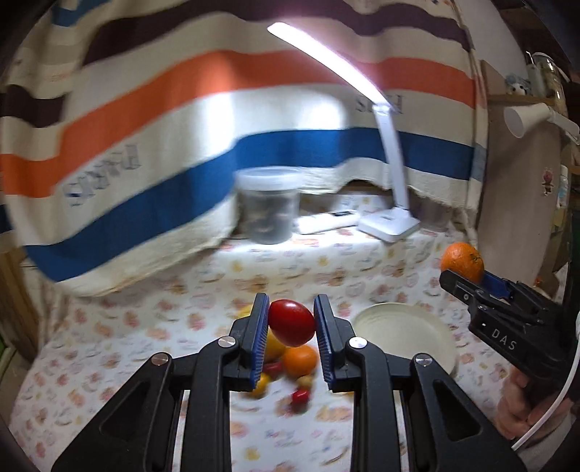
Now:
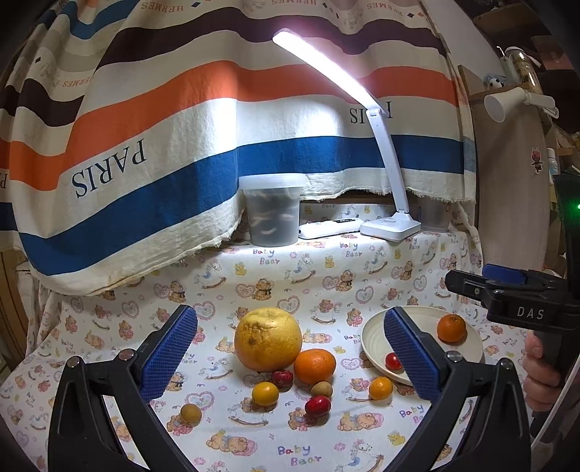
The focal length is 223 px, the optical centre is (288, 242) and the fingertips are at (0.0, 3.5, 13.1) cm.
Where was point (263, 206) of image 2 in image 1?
[259, 205]
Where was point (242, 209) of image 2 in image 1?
[239, 204]
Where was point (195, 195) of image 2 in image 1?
[191, 201]
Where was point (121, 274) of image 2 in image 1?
[124, 277]
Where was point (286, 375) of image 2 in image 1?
[275, 367]
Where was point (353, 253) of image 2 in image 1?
[347, 252]
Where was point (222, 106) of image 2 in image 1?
[216, 104]
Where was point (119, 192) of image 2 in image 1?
[115, 199]
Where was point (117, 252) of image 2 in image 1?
[119, 255]
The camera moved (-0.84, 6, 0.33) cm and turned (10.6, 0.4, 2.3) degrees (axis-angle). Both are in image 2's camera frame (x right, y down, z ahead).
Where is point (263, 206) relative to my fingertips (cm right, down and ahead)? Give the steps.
In image 1: (259, 205)
Lens distortion: small
With the camera's turn undone = (259, 205) rotated by (-10.6, -0.4, -2.3) degrees = (257, 248)
Shift in y = 248 − 206 = 42 px
Pixels from centre = 248 − 242 = 6 px
Depth = (focal length × move down − pixels from centre × move ahead) / shift = (223 × 6 − 6 × 0.33) / 42 = (1338 − 1.98) / 42 = 1336.02 / 42 = 31.8 cm
Right of the camera = (x − centre x) × depth / focal length = (263 − 288) × 31.8 / 223 = -3.6 cm
Down from the camera = (y − centre y) × depth / focal length = (206 − 242) × 31.8 / 223 = -5.1 cm
Offset = (right, down, depth) − fingertips = (-3.6, -5.1, 31.8) − (0.0, 3.5, 13.1) = (-3.6, -8.6, 18.7) cm
Between the fingers? no
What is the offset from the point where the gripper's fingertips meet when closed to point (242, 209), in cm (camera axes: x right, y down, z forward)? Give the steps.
In image 1: (239, 204)
Lens distortion: small
With the camera's turn undone = (239, 204) rotated by (-10.6, -0.4, -2.3) degrees = (237, 248)
Shift in y = 248 − 209 = 39 px
Pixels from centre = 248 − 242 = 6 px
Depth = (focal length × move down − pixels from centre × move ahead) / shift = (223 × 6 − 6 × 0.33) / 39 = (1338 − 1.98) / 39 = 1336.02 / 39 = 34.3 cm
Right of the camera ≈ -7.3 cm
Down from the camera ≈ -5.2 cm
Offset = (right, down, depth) − fingertips = (-7.3, -5.2, 34.3) − (0.0, 3.5, 13.1) = (-7.3, -8.7, 21.2) cm
Between the fingers? no
